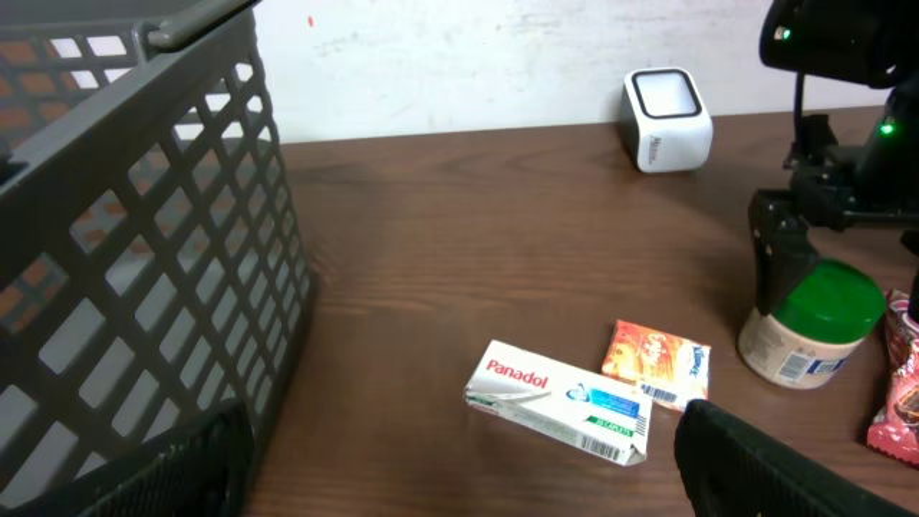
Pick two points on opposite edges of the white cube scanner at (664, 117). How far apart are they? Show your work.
Real size ≈ 12.9 cm
Edge pixels: (664, 69), (664, 171)
Size in pixels = 171 - 69 = 102 px
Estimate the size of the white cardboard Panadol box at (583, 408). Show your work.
Real size ≈ 12.5 cm
Edge pixels: (478, 367), (646, 433)
Size in pixels = √((646 - 478)² + (433 - 367)²) = 180 px
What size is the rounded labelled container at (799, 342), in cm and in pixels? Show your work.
Real size ≈ 10.0 cm
Edge pixels: (764, 377), (854, 269)
Size in pixels = √((854 - 764)² + (377 - 269)²) = 141 px
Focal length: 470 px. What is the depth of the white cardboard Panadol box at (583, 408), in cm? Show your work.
Distance = focal length × real size / size in pixels = 470 × 12.5 / 180 = 32.6 cm
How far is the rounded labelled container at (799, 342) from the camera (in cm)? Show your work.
Distance = focal length × real size / size in pixels = 470 × 10.0 / 141 = 33.3 cm
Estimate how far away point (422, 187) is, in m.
0.577
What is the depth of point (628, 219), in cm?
51.1
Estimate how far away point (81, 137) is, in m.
0.145
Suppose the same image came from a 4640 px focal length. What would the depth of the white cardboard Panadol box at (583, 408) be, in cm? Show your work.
Distance = focal length × real size / size in pixels = 4640 × 12.5 / 180 = 322.2 cm
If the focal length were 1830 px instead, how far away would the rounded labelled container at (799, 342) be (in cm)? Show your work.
Distance = focal length × real size / size in pixels = 1830 × 10.0 / 141 = 129.8 cm
